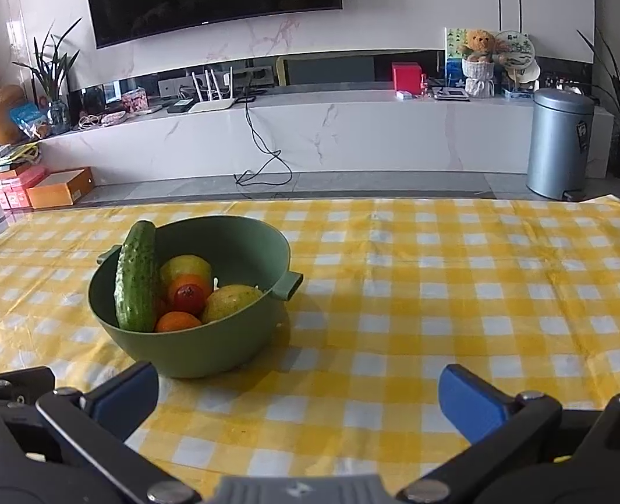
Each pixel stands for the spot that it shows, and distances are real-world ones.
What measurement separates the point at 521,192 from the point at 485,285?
51.33 inches

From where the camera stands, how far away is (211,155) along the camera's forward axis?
1.879 meters

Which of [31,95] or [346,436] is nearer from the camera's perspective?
[346,436]

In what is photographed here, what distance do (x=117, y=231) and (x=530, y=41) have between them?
1.824 m

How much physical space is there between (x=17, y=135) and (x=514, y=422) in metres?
2.619

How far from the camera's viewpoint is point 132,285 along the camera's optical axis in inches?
13.86

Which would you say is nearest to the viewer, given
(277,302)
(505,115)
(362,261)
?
(277,302)

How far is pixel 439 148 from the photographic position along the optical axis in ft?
5.658

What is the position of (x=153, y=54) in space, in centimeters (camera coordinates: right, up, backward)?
(-76.1, 97.7, -190.0)

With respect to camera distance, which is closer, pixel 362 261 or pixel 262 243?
pixel 262 243

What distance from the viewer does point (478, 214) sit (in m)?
0.591

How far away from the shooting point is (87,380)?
37.2 centimetres

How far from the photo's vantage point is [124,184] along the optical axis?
200.9 centimetres

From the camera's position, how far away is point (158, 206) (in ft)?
2.338

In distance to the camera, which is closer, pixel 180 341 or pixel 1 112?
pixel 180 341

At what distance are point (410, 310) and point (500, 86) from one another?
5.470ft

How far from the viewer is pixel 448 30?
1669 mm

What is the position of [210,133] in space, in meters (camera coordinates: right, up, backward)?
(-0.432, 0.520, -1.828)

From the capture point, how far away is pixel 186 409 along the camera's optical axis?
34.7 centimetres

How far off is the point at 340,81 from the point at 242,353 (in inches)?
70.45

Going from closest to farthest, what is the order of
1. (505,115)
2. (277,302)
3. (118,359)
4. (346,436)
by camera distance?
(346,436), (277,302), (118,359), (505,115)

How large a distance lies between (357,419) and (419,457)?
0.060 meters

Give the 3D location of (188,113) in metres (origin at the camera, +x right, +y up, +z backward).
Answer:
(-0.527, 0.610, -1.799)
